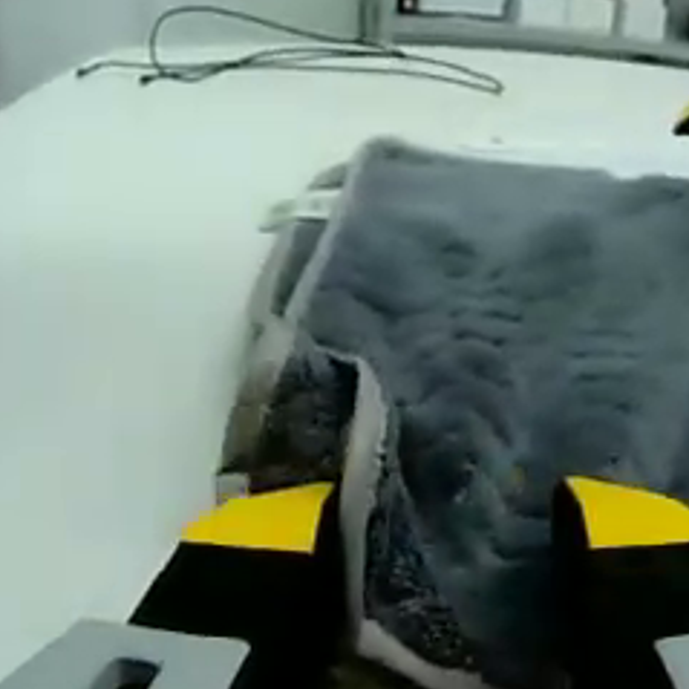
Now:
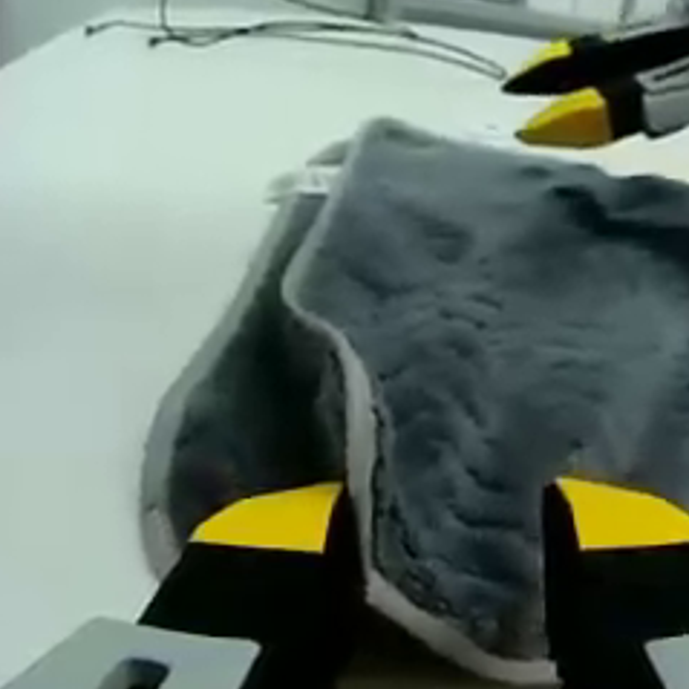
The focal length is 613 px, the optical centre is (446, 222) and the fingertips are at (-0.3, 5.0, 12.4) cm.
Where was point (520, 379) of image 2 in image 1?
[546, 394]
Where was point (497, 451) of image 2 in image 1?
[530, 474]
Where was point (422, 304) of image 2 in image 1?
[435, 324]
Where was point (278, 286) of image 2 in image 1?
[281, 315]
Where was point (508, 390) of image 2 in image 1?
[536, 408]
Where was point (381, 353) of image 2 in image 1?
[399, 378]
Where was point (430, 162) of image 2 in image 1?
[434, 180]
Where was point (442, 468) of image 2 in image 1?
[475, 495]
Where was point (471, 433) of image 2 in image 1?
[501, 456]
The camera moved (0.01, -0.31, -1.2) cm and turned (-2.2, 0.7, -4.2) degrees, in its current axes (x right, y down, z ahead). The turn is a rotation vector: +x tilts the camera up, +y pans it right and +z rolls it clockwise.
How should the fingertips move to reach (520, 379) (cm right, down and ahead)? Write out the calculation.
Same point in image 1: (546, 394)
Lens distortion: small
Corrected for the turn = (546, 394) rotated by (2.2, -0.7, 4.2) degrees = (526, 375)
Shift in x = 526 - 520 = 6 px, too small to triangulate
Estimated depth ≈ 20.0 cm
Right of the camera ≈ 2.5 cm
Down from the camera ≈ 5.3 cm
Offset = (right, down, depth) - fingertips = (2.5, 5.3, 20.0) - (-0.3, 5.0, 12.4) = (2.8, 0.3, 7.6) cm
Between the fingers? no
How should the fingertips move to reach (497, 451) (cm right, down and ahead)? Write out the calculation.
Same point in image 1: (530, 474)
Lens distortion: too large to triangulate
Estimated depth ≈ 16.8 cm
Right of the camera ≈ 1.5 cm
Down from the camera ≈ 6.6 cm
Offset = (right, down, depth) - fingertips = (1.5, 6.6, 16.8) - (-0.3, 5.0, 12.4) = (1.8, 1.6, 4.4) cm
Between the fingers? no
